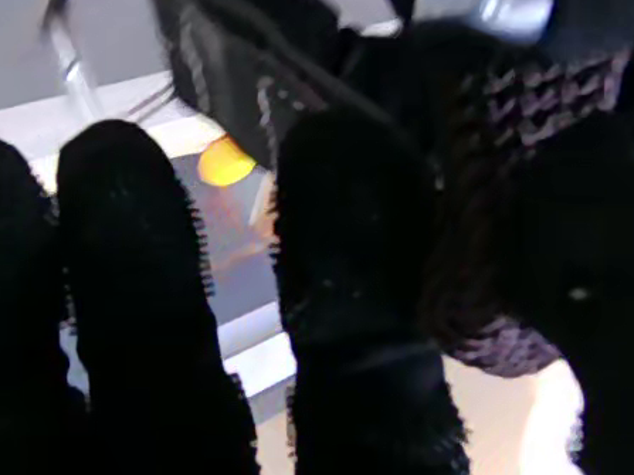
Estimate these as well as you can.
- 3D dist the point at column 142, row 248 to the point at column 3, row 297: 0.7 inches
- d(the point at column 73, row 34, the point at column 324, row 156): 15.2 inches
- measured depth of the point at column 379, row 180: 3.9 inches
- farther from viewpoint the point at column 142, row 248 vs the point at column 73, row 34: the point at column 73, row 34
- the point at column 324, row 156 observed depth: 3.8 inches
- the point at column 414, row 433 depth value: 4.1 inches
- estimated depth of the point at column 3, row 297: 3.6 inches
